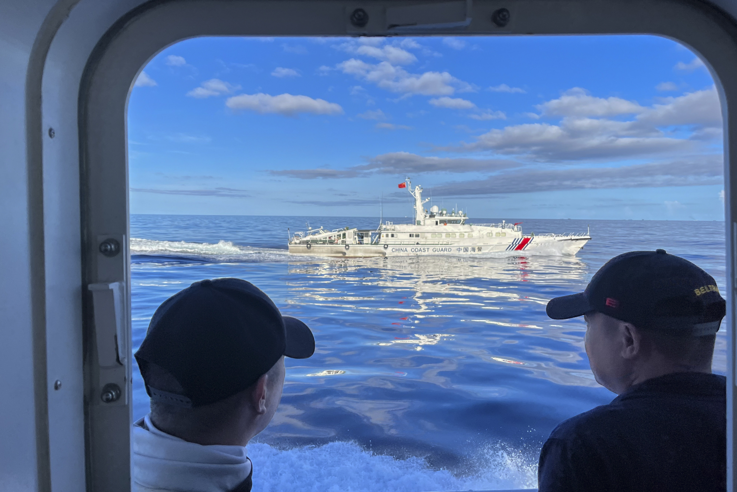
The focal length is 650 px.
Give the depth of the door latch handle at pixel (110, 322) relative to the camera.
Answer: Somewhere near 92.4 cm.
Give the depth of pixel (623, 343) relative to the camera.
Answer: Somewhere near 94.4 cm.
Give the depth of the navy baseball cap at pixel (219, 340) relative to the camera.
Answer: Somewhere near 91.9 cm.
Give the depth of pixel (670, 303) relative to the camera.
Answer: Somewhere near 93.9 cm.
